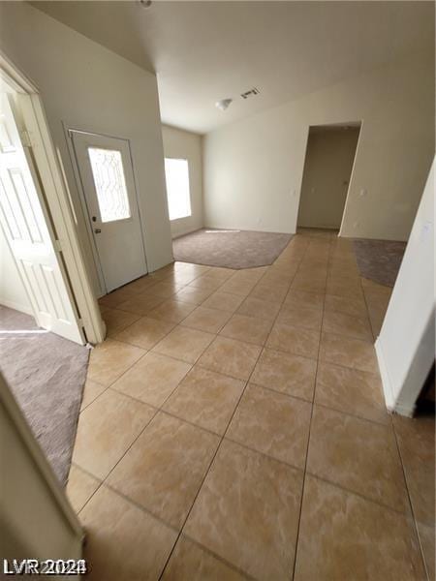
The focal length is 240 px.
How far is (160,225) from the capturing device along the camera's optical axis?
4.05 metres

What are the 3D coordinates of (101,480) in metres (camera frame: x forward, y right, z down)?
(1.26, -0.62, 1.01)

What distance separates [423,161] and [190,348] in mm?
6392

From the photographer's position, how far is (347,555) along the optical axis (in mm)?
986

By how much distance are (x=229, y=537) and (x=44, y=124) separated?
2.63m

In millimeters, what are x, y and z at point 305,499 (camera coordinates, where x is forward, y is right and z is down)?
(1163, 431, 1027)

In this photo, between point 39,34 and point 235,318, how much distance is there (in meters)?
3.18

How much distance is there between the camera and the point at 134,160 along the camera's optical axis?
3330mm

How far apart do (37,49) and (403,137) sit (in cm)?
640

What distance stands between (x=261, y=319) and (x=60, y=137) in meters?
2.85

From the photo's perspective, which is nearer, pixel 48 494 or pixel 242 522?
pixel 48 494

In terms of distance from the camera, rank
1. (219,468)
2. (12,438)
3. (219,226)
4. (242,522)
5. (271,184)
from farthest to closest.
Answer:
(219,226) > (271,184) > (219,468) > (242,522) > (12,438)

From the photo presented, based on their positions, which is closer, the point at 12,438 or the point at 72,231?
the point at 12,438

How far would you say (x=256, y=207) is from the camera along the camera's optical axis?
22.7 ft

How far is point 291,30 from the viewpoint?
9.79 ft

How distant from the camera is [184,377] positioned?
189 centimetres

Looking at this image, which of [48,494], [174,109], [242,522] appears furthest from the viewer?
[174,109]

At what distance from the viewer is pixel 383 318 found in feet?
8.74

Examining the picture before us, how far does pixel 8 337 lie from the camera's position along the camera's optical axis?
7.96ft

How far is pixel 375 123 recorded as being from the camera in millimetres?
5121

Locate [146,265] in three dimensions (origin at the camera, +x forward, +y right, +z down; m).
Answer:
(3.94, -1.19, -0.41)

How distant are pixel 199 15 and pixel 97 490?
4.12m

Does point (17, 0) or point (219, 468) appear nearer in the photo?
point (219, 468)
